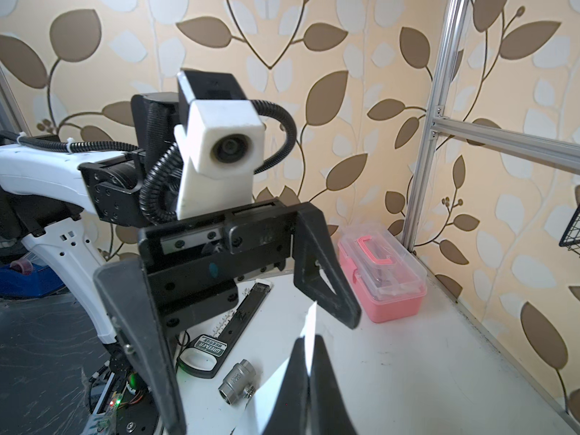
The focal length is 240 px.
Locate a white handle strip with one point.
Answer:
(310, 320)

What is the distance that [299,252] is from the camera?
18.6cm

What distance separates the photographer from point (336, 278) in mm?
146

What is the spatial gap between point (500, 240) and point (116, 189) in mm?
712

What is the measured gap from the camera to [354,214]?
0.807m

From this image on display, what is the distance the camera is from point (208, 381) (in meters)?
0.516

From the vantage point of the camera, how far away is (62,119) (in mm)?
581

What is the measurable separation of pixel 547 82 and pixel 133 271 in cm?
68.1

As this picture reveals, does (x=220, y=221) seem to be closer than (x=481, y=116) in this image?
Yes

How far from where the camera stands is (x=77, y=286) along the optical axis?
38.8 centimetres

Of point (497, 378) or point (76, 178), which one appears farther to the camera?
point (497, 378)

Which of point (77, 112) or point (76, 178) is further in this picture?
point (77, 112)

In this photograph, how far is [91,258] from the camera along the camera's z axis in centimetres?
39.2

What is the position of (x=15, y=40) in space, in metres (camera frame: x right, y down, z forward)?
(-0.543, -0.329, 0.515)

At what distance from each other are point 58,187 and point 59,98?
449 mm

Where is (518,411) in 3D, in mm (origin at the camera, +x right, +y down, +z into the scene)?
(424, 335, 429)

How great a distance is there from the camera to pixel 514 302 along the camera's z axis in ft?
1.659

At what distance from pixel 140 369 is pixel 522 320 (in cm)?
69.3
